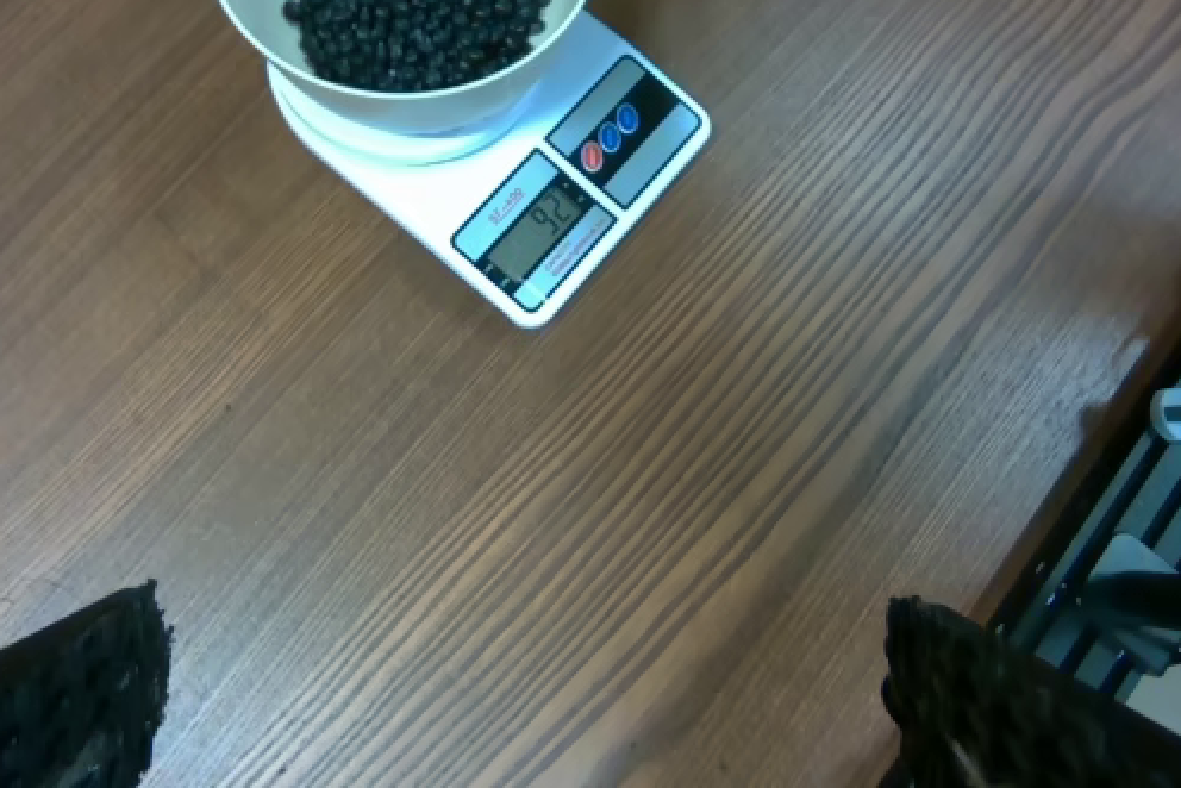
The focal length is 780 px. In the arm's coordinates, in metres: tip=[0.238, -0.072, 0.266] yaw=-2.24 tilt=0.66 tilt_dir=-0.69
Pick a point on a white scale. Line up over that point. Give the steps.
White scale: pixel (522, 194)
Spot straight below the gripper: (530, 552)
Error right in the image: about -0.007 m
Error up in the image: about 0.173 m
Image right, in the arm's axes = (cos(yaw), sin(yaw)) = (cos(-2.24), sin(-2.24)) = (-0.620, -0.784)
Image up, in the arm's axes = (-sin(yaw), cos(yaw)) = (0.784, -0.620)
Move = error right * image right + error up * image up = -0.007 * (-0.620, -0.784) + 0.173 * (0.784, -0.620) = (0.140, -0.102) m
Target = tip + move = (0.238, -0.072) + (0.140, -0.102) = (0.378, -0.174) m
Distance to move = sqrt(0.140^2 + (-0.102)^2) = 0.173 m
Lined up already (within 0.02 m)? 0.173 >= 0.02, so no
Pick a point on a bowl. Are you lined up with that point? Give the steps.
Bowl: pixel (410, 113)
Spot straight below the gripper: (530, 552)
Error right in the image: about -0.053 m
Error up in the image: about 0.178 m
Image right, in the arm's axes = (cos(yaw), sin(yaw)) = (cos(-2.24), sin(-2.24)) = (-0.620, -0.784)
Image up, in the arm's axes = (-sin(yaw), cos(yaw)) = (0.784, -0.620)
Move = error right * image right + error up * image up = -0.053 * (-0.620, -0.784) + 0.178 * (0.784, -0.620) = (0.172, -0.069) m
Target = tip + move = (0.238, -0.072) + (0.172, -0.069) = (0.410, -0.141) m
Distance to move = sqrt(0.172^2 + (-0.069)^2) = 0.185 m
Lined up (within 0.02 m)? 0.185 >= 0.02, so no
